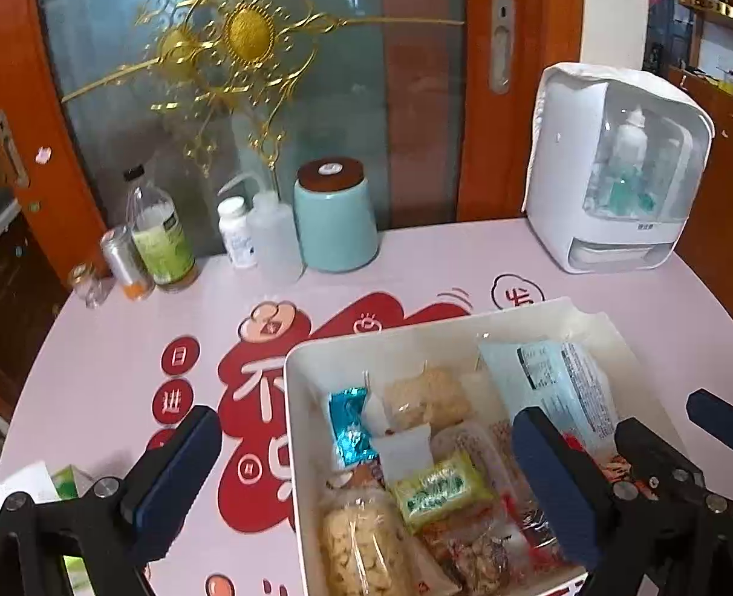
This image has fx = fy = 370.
The stray green pack at (65, 481) is at a depth of 0.23 metres.
The spot at (75, 460) lies at roughly 0.31 metres from the camera.
Weighing the spot at (145, 429) against the spot at (516, 227) for camera distance, the nearer is the spot at (145, 429).
The camera is separated from the spot at (270, 469) by 0.32 metres.
Depth comparison of the spot at (426, 467) and the spot at (563, 153): the farther is the spot at (563, 153).
